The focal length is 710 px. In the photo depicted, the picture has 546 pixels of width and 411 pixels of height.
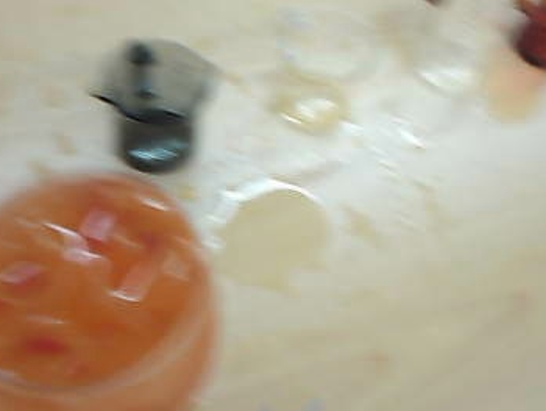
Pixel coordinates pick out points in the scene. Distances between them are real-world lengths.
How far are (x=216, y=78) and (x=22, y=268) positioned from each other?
305mm

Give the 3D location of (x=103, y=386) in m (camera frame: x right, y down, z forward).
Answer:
(-0.043, 0.046, 0.190)

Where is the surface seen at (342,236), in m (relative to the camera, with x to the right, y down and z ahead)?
(0.043, 0.019, 0.438)

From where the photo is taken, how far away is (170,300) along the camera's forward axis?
0.197 meters

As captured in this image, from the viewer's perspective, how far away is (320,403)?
387 mm

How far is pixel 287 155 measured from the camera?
461 millimetres

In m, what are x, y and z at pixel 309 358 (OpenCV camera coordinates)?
(0.021, 0.085, 0.398)

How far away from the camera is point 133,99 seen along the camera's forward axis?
0.444 meters

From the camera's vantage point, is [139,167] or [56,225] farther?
[139,167]

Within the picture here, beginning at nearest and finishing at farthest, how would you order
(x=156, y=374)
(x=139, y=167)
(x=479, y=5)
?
1. (x=156, y=374)
2. (x=139, y=167)
3. (x=479, y=5)

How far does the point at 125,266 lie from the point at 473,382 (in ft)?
0.887

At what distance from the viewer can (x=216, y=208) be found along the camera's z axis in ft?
1.429

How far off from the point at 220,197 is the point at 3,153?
0.420 feet

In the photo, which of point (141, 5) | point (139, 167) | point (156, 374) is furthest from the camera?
point (141, 5)

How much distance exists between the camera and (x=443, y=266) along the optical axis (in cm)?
43.7

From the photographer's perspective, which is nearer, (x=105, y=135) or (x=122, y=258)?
(x=122, y=258)

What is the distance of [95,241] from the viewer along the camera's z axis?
0.202m

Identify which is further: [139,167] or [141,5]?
[141,5]

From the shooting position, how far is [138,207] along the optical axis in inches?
8.14

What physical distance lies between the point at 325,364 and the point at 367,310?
4.2cm

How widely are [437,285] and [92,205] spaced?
275 mm

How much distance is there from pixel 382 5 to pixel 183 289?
1.315 ft

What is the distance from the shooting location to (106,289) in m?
0.197
